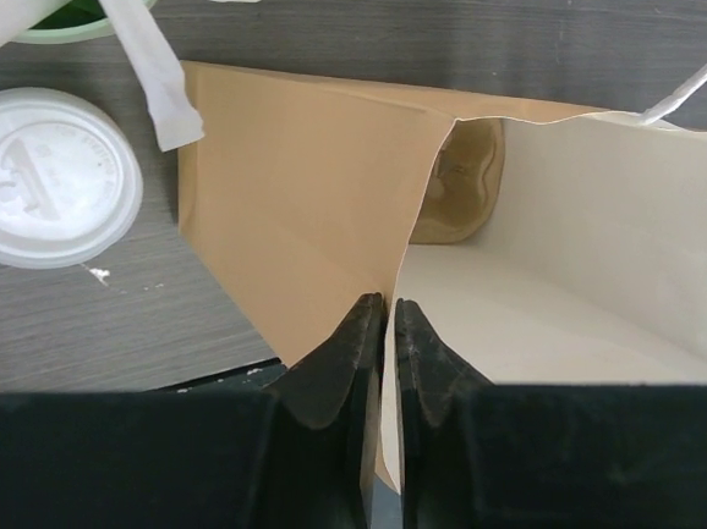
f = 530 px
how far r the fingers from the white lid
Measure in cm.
Estimated at 23.2 cm.
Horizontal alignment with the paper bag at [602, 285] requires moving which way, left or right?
Pretty sure it's right.
